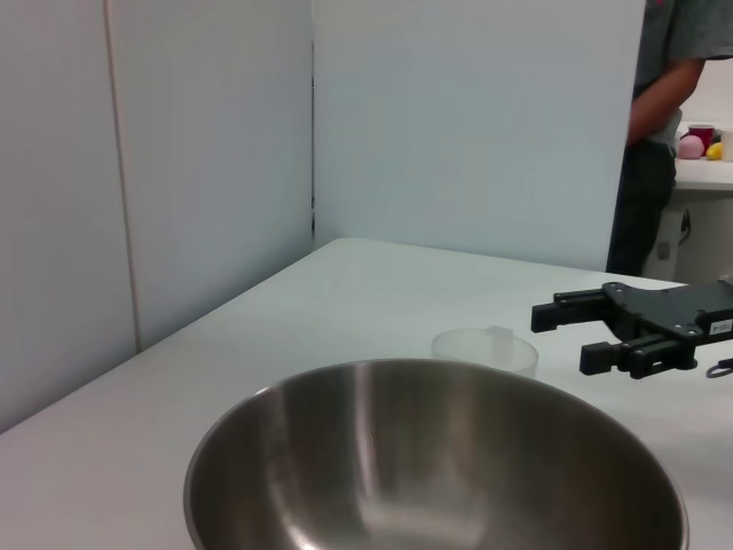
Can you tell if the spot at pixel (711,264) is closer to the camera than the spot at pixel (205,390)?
No.
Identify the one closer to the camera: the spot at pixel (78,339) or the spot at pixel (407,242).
The spot at pixel (78,339).
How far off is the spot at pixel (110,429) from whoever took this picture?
0.508 metres.
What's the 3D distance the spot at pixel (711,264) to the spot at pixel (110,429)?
1.599 metres.
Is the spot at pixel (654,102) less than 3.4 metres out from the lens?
Yes.
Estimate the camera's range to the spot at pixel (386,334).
0.669 metres.
